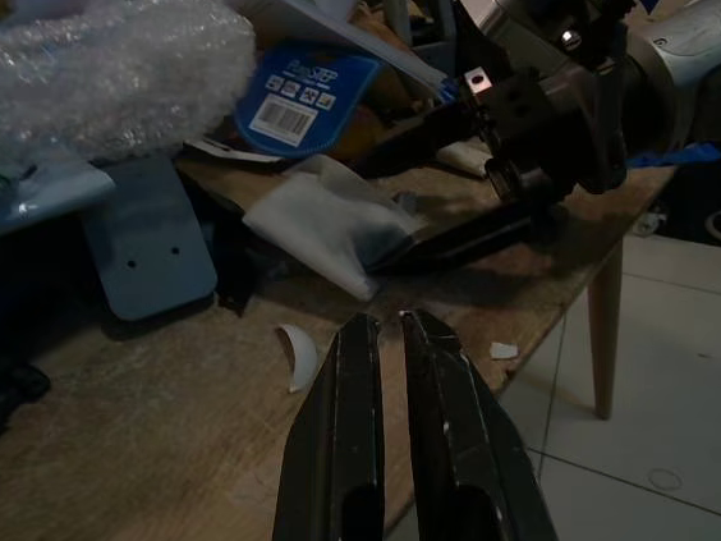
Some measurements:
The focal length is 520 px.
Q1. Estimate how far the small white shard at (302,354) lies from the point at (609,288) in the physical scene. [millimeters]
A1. About 659 mm.

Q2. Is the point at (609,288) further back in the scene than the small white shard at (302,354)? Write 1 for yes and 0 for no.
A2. 1

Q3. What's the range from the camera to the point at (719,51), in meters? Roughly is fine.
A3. About 0.22 m.

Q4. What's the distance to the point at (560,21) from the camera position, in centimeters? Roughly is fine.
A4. About 21 cm.

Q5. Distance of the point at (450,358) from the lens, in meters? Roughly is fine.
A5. About 0.08 m.

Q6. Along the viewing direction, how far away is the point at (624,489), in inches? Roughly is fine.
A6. About 35 in.

